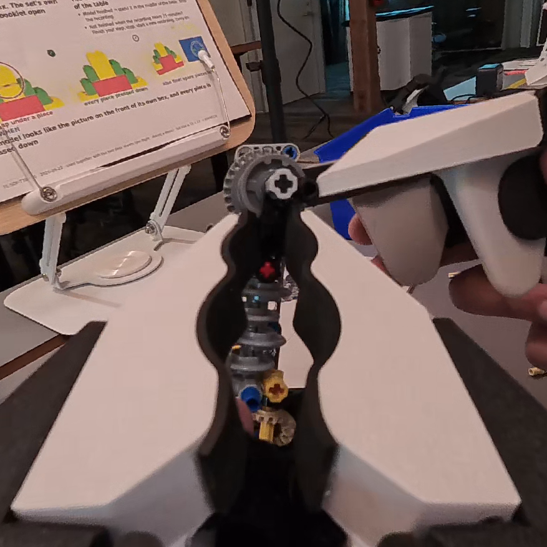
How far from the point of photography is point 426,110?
0.653 m

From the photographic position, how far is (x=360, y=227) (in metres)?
0.215

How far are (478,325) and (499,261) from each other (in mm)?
254

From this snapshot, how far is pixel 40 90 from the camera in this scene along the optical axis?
1.360 ft

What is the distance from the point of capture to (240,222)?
12.8cm

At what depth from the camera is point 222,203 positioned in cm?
74.3

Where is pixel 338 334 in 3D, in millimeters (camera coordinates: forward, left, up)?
(93, -12, -11)

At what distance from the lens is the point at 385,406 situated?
7.8 centimetres

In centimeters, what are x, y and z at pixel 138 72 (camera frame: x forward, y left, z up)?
(47.5, 12.7, 19.0)

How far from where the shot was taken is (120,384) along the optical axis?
0.082 m

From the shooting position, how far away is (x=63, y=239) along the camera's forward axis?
248.5 centimetres

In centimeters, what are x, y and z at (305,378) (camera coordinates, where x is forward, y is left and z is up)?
(34.5, -2.2, -7.2)

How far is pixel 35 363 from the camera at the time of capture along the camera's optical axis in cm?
42.9
